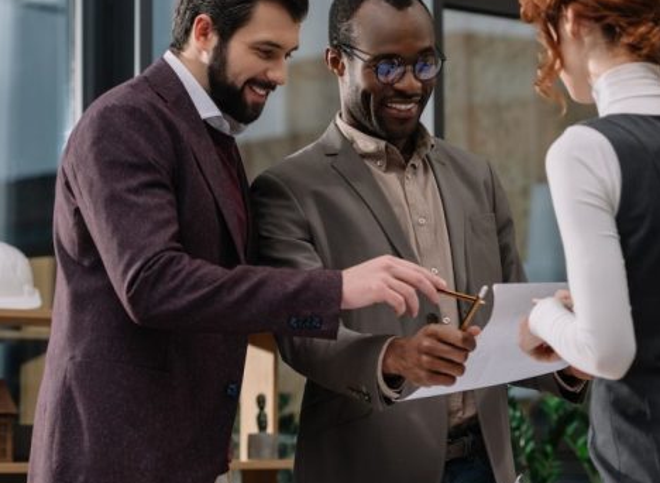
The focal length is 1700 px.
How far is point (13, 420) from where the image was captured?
376 cm

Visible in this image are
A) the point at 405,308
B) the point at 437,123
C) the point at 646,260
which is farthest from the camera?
the point at 437,123

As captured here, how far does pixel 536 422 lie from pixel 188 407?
3.12 metres

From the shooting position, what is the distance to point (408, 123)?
2474mm

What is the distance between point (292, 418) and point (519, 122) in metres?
1.23

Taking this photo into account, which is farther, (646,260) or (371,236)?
(371,236)

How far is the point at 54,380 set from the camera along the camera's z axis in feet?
6.89

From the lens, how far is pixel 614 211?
1.72 metres

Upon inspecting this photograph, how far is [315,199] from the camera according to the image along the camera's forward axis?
2401 mm

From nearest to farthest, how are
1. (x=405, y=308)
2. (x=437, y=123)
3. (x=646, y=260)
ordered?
(x=646, y=260) → (x=405, y=308) → (x=437, y=123)

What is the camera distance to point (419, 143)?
99.7 inches

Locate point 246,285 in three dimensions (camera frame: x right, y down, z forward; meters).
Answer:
(-0.10, 0.05, 2.03)

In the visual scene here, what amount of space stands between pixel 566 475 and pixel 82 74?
193cm

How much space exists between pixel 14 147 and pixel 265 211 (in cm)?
194

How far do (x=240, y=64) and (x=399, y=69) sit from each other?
0.27 metres

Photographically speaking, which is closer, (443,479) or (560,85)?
(443,479)

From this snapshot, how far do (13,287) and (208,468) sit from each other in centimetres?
181

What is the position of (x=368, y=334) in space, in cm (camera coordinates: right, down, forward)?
(5, 13, 232)

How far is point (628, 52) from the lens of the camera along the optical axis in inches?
73.1

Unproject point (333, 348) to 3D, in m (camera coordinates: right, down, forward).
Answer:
(0.00, 0.14, 2.24)

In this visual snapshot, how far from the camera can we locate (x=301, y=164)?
2.44 m

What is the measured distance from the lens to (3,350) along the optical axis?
412cm

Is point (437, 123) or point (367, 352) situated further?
point (437, 123)
